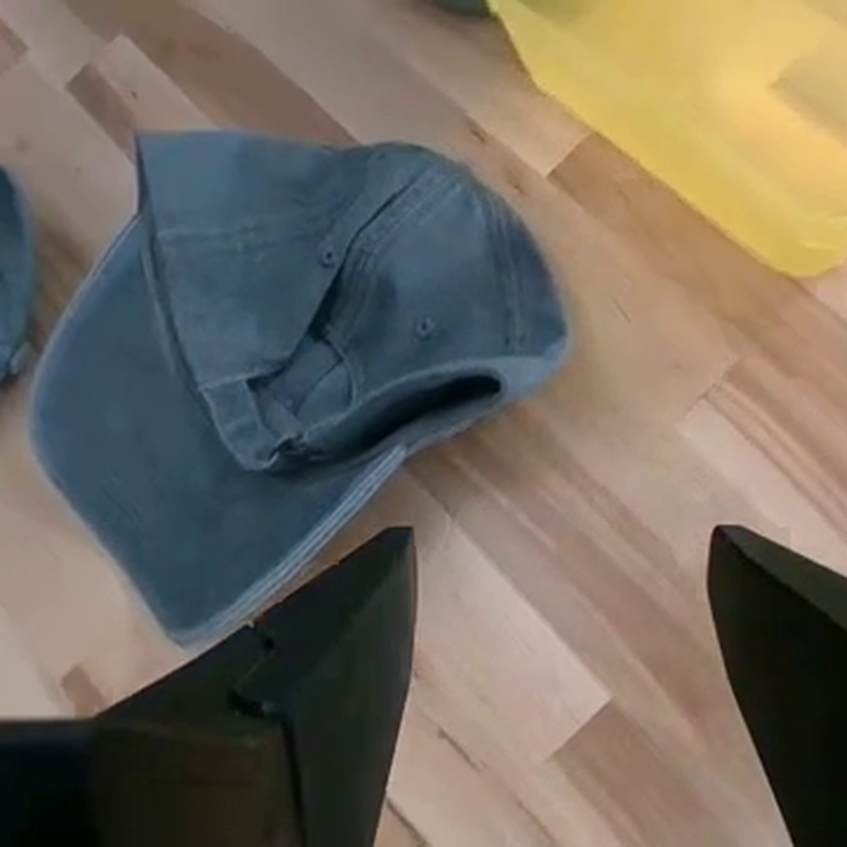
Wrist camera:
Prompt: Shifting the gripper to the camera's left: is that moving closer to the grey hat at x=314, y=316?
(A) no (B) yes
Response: (B) yes

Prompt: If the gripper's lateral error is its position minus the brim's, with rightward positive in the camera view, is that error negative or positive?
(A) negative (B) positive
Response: (B) positive

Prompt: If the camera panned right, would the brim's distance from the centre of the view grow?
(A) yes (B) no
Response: (A) yes

